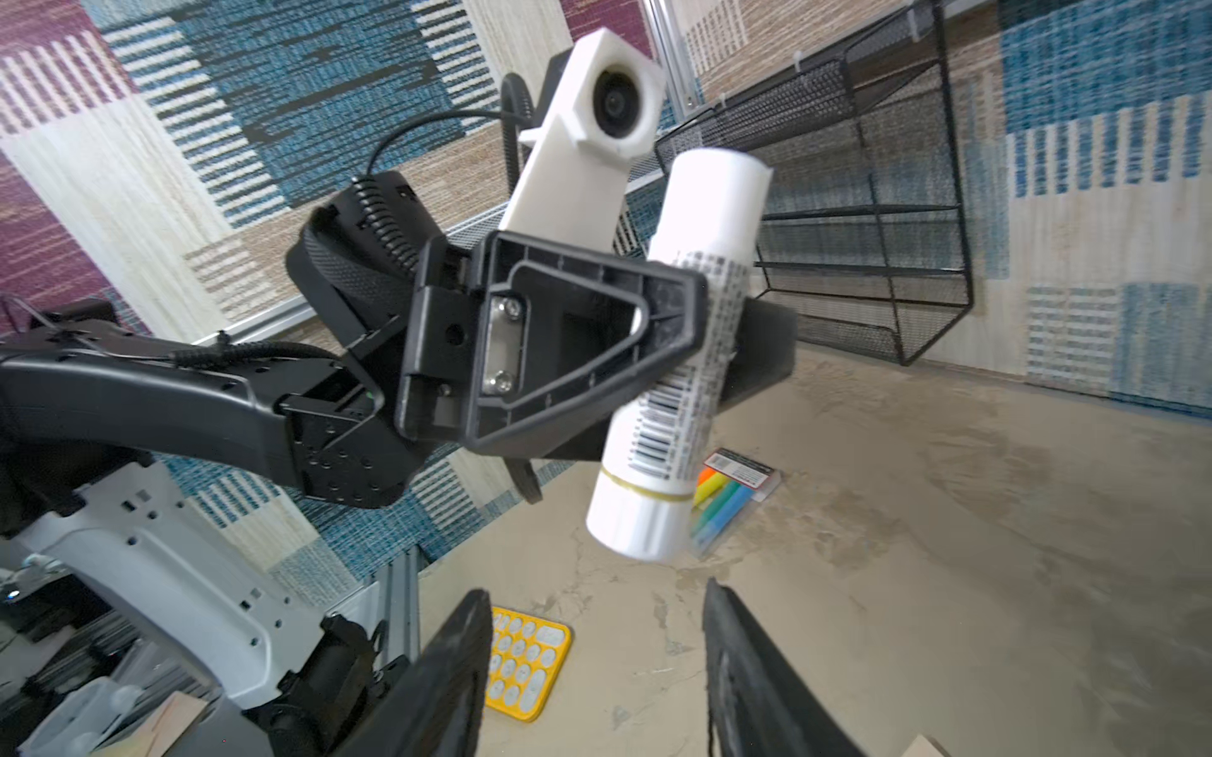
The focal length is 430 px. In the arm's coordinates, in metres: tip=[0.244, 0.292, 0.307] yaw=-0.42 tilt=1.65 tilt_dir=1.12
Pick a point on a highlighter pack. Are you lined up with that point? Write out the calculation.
Highlighter pack: at (731, 499)
Spot straight below the gripper: below the picture
Gap right in the picture: about 0.061 m
Gap up in the picture: about 0.340 m
Picture right, in the arm's axes = (cos(yaw), sin(yaw)) = (cos(-0.42), sin(-0.42)) = (0.913, -0.408)
Picture up, in the arm's axes = (-sin(yaw), cos(yaw)) = (0.408, 0.913)
Move = gap right * picture right + gap up * picture up = 0.061 * (0.913, -0.408) + 0.340 * (0.408, 0.913) = (0.194, 0.286) m
Goal = tip + move = (0.244, 0.292) + (0.194, 0.286) = (0.438, 0.578) m
Distance to move = sqrt(0.194^2 + 0.286^2) = 0.346 m
Lined up (within 0.02 m)? 0.346 >= 0.02, so no
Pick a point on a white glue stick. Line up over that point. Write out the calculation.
White glue stick: at (716, 209)
Spot straight below the gripper: below the picture
Gap right in the picture: about 0.055 m
Gap up in the picture: about 0.032 m
Picture right, in the arm's axes = (cos(yaw), sin(yaw)) = (cos(-0.42), sin(-0.42)) = (0.913, -0.408)
Picture up, in the arm's axes = (-sin(yaw), cos(yaw)) = (0.408, 0.913)
Move = gap right * picture right + gap up * picture up = 0.055 * (0.913, -0.408) + 0.032 * (0.408, 0.913) = (0.063, 0.007) m
Goal = tip + move = (0.244, 0.292) + (0.063, 0.007) = (0.307, 0.299) m
Distance to move = sqrt(0.063^2 + 0.007^2) = 0.063 m
Lined up before the move (within 0.02 m)? 0.063 >= 0.02, so no
